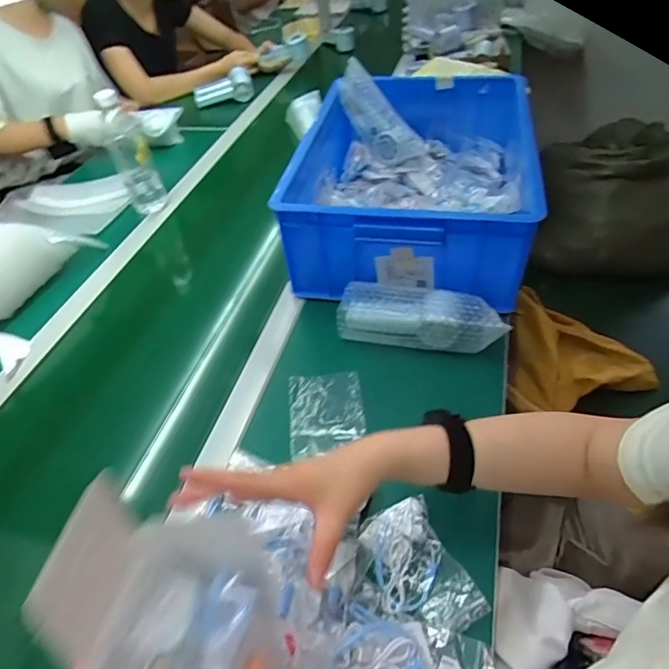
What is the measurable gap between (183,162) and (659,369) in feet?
4.888

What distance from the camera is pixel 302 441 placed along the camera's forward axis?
57.3 cm

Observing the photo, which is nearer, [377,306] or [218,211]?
[377,306]

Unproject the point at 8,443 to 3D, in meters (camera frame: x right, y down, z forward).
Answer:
(-0.705, 0.236, 1.049)

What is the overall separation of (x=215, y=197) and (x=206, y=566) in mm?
1379

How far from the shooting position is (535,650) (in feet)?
1.413

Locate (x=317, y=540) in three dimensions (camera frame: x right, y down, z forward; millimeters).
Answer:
(-12, 142, 335)

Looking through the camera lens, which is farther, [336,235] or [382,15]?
[382,15]

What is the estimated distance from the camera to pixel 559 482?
406mm

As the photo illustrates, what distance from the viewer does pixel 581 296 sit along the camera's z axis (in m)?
1.628

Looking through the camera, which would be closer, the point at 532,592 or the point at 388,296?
the point at 532,592

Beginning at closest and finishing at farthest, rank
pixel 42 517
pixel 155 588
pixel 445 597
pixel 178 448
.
1. pixel 155 588
2. pixel 445 597
3. pixel 178 448
4. pixel 42 517

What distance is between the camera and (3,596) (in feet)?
2.345

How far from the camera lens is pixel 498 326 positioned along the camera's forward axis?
0.585 meters

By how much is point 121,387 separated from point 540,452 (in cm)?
103.8

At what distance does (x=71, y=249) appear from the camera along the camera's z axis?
0.858 meters

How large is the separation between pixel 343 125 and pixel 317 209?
0.373 m

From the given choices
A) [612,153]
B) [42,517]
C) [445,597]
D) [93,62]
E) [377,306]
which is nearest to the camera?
[445,597]

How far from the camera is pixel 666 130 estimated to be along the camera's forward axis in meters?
1.471

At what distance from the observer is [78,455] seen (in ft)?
3.704

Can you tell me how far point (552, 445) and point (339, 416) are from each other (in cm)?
26.5

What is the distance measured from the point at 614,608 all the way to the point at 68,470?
3.612 ft

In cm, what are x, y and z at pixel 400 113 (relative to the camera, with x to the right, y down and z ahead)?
(11.9, -40.1, 88.0)
